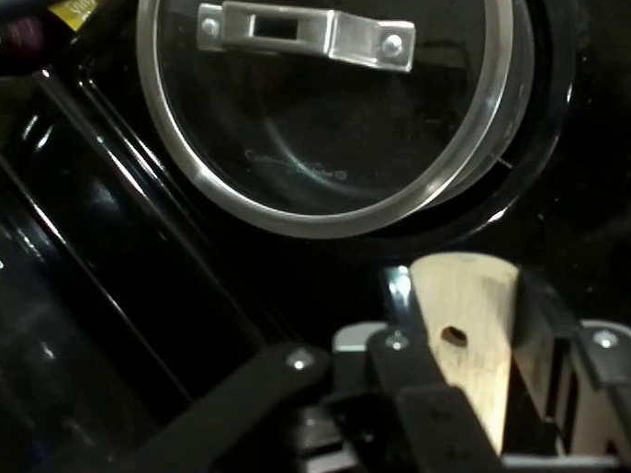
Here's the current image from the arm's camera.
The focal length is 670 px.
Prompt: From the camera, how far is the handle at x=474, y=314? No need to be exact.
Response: 17 cm

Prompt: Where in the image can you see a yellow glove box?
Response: I can't tell, because I don't see any yellow glove box.

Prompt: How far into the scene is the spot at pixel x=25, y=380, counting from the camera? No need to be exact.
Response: 31 cm

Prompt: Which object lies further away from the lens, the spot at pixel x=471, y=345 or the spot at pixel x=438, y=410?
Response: The spot at pixel x=471, y=345

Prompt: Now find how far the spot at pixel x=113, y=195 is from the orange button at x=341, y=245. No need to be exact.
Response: I can't answer that: there isn't an orange button in the photo.

